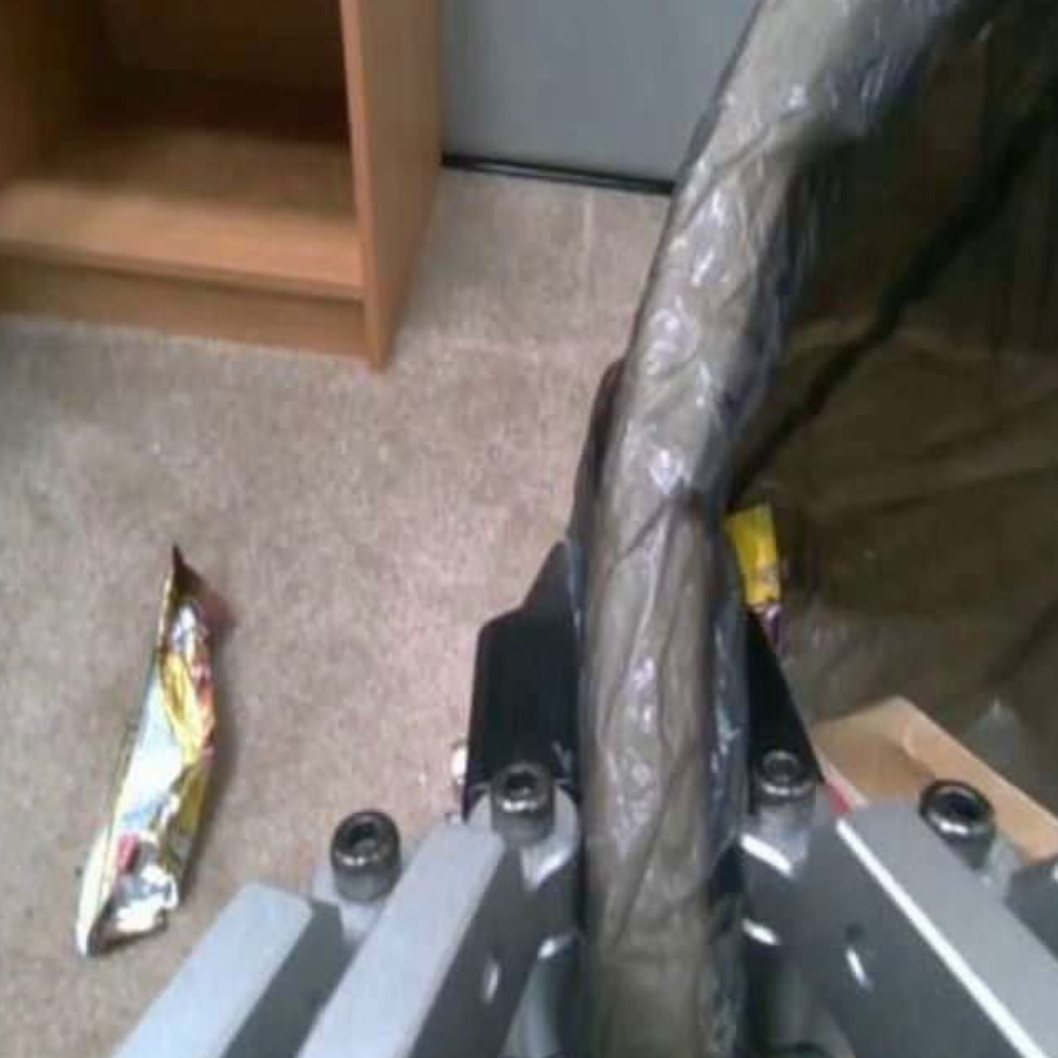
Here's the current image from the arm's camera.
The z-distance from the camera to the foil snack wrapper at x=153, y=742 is 54 cm.
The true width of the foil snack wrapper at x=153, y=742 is 6 cm.
